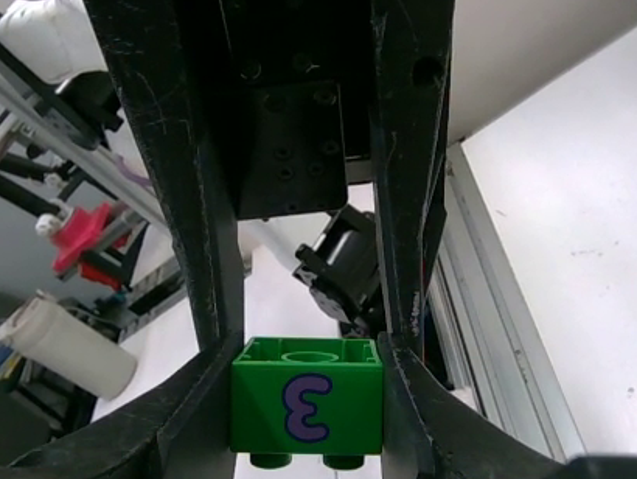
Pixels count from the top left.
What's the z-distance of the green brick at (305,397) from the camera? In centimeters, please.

The depth is 12.2 cm.

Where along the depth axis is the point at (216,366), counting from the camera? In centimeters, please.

I'd say 11.5 cm.

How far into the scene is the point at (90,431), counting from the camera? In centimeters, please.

Maybe 8.4 cm.

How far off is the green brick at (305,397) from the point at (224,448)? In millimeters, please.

Straight line: 19 mm.

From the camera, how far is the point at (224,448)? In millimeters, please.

About 117 mm.

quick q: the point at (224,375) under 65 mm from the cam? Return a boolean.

False

